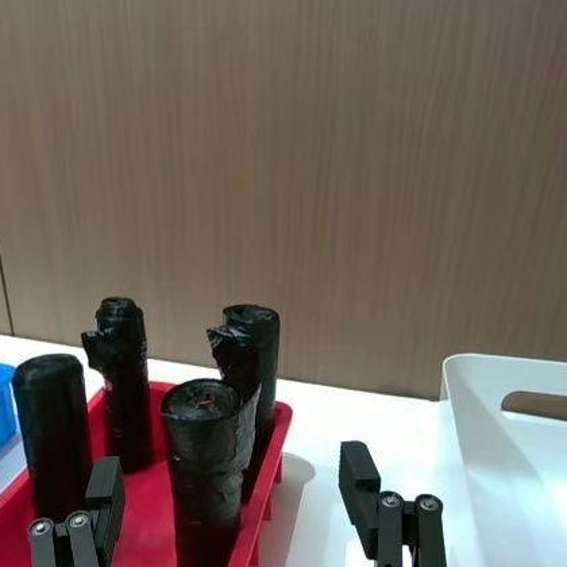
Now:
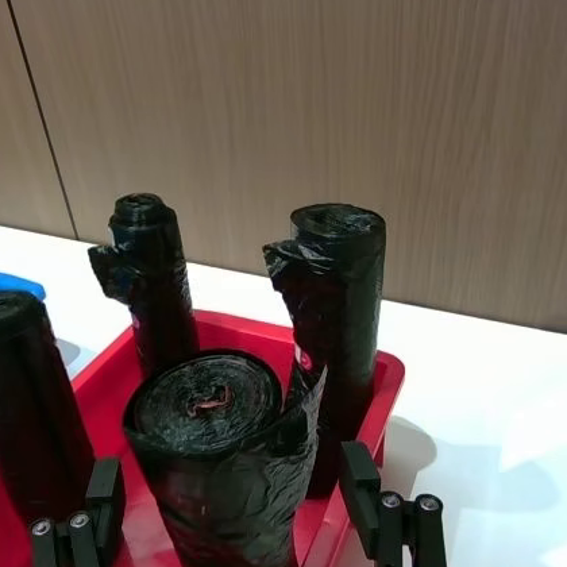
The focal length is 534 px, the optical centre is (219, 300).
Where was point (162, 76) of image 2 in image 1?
[106, 211]
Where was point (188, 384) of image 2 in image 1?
[190, 394]
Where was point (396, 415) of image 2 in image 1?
[286, 452]
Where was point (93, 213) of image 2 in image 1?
[32, 313]
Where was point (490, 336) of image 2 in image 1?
[345, 399]
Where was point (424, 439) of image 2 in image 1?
[305, 463]
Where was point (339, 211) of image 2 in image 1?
[251, 308]
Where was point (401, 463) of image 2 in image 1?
[291, 479]
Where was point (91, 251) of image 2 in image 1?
[83, 335]
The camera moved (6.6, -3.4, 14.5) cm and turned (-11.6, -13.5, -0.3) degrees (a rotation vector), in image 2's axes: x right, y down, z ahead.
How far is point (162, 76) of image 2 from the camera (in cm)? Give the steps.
Same point in image 1: (106, 211)
Lens distortion: small
With the camera's turn undone = (106, 211) rotated by (11.6, 13.5, 0.3) degrees = (232, 97)
Disparity in x = 232 - 162 = 70 px
Pixels from centre = 232 - 219 = 13 px
Depth = (focal length * move right - pixels from centre * move ahead) / disparity = (534 * 6.6 - 13 * 14.5) / 70 = (3524.4 - 188.5) / 70 = 3335.9 / 70 = 47.7 cm
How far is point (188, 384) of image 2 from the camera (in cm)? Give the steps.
Same point in image 1: (190, 394)
Lens distortion: small
With the camera's turn undone = (190, 394) rotated by (11.6, 13.5, 0.3) degrees = (317, 285)
Disparity in x = 317 - 188 = 129 px
Pixels from centre = 317 - 219 = 98 px
Depth = (focal length * move right - pixels from centre * move ahead) / disparity = (534 * 6.6 - 98 * 14.5) / 129 = (3524.4 - 1421) / 129 = 2103.4 / 129 = 16.3 cm
